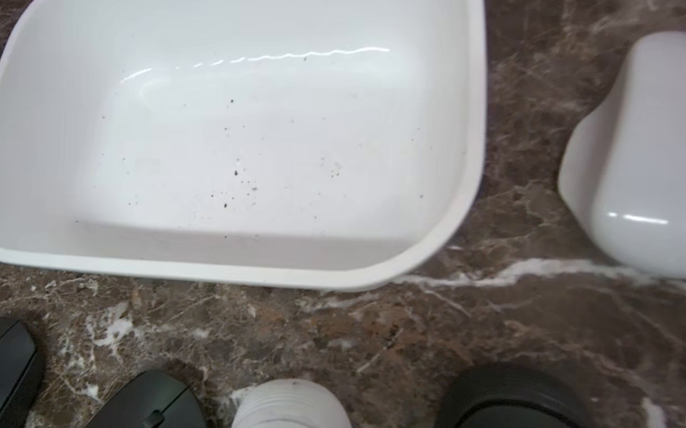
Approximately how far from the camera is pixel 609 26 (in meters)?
0.233

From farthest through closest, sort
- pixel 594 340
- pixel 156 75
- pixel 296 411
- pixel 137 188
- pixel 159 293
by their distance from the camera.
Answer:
pixel 156 75, pixel 137 188, pixel 159 293, pixel 594 340, pixel 296 411

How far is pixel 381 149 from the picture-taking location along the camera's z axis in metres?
0.219

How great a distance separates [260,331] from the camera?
0.191m

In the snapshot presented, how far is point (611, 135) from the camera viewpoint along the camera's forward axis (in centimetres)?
18.3

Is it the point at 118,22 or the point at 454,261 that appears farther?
the point at 118,22

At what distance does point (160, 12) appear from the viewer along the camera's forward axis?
23.6 cm

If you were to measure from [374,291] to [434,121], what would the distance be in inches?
3.68

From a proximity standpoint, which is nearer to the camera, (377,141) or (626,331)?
(626,331)

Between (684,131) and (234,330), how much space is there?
212mm

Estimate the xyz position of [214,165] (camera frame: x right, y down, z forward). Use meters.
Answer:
(-0.081, -0.028, 0.227)

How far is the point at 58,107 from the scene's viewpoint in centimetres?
22.0

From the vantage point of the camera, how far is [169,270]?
135mm

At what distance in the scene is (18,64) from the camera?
0.199m

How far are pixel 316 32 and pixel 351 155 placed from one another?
78mm

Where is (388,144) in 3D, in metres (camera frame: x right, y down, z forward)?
(0.023, -0.035, 0.220)

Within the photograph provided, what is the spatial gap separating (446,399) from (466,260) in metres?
0.064

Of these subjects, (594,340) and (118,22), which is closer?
(594,340)

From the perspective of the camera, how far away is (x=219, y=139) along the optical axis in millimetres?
234

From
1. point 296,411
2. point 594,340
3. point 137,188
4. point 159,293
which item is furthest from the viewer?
point 137,188

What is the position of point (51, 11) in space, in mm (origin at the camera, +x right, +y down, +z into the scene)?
(-175, -113, 212)

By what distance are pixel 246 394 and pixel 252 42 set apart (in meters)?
0.204
